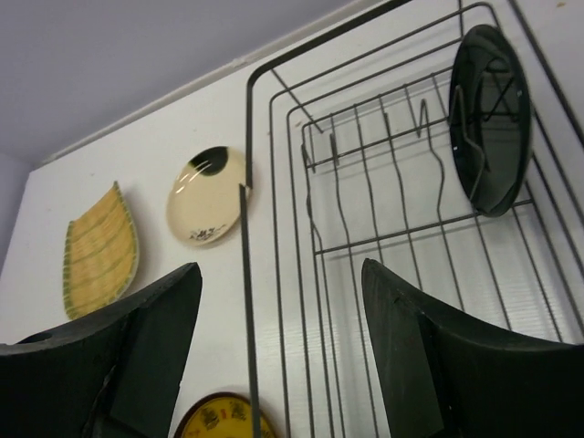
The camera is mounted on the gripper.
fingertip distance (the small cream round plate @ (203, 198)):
40.4 cm
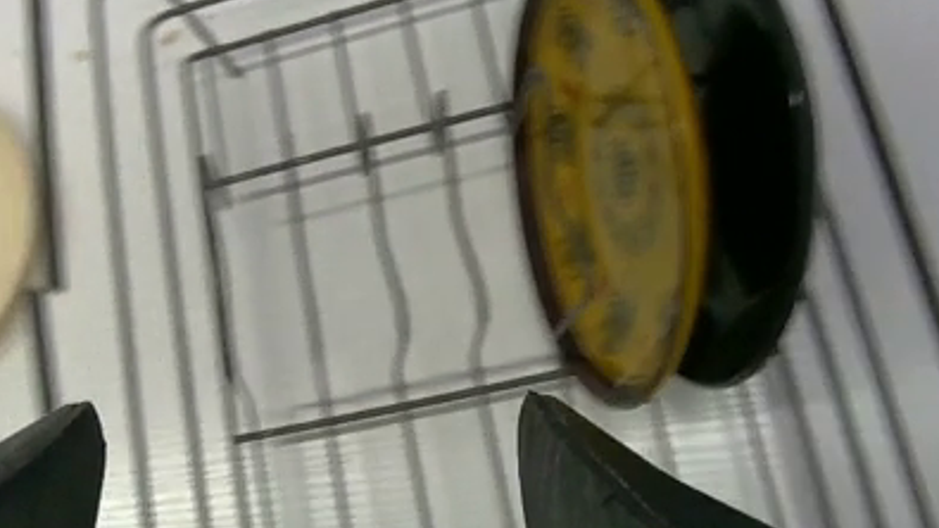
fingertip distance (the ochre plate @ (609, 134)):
20.1 cm
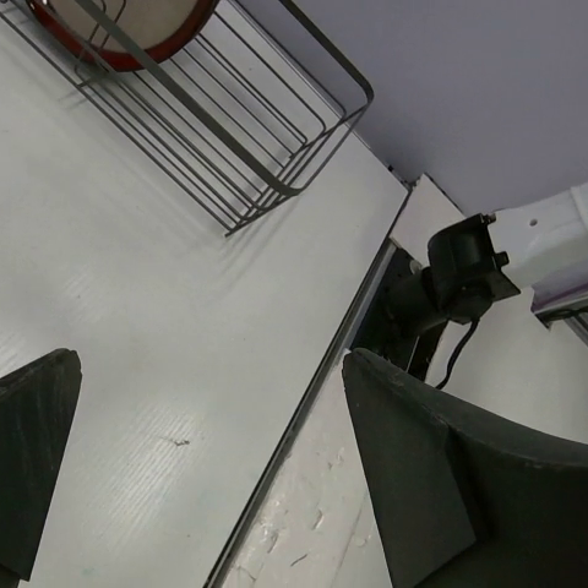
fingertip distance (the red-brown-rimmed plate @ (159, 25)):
42.2 cm
